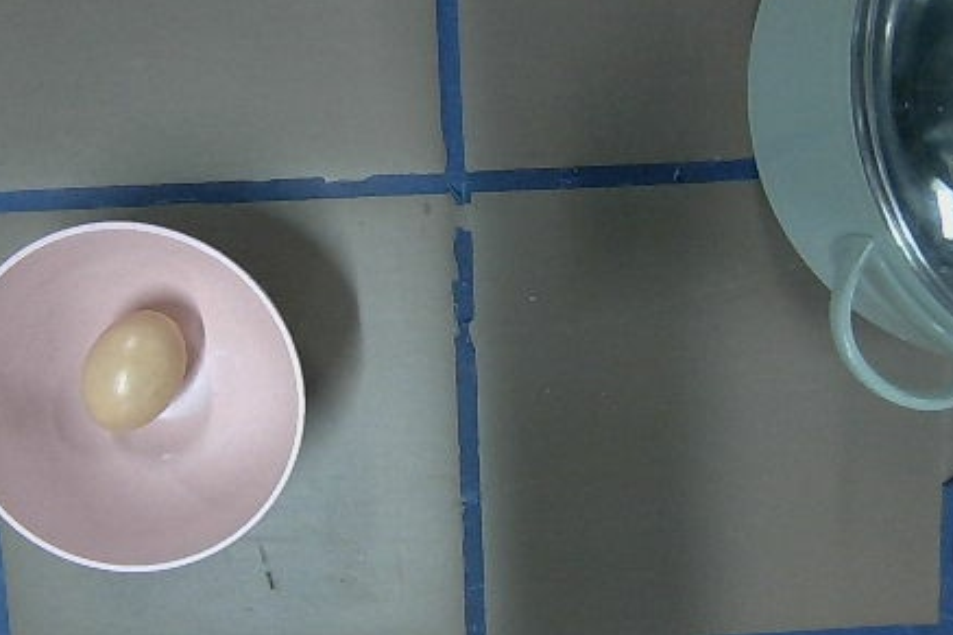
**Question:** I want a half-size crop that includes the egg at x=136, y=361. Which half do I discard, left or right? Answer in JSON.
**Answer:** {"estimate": "right"}

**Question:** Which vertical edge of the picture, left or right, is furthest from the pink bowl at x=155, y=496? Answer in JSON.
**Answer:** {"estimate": "right"}

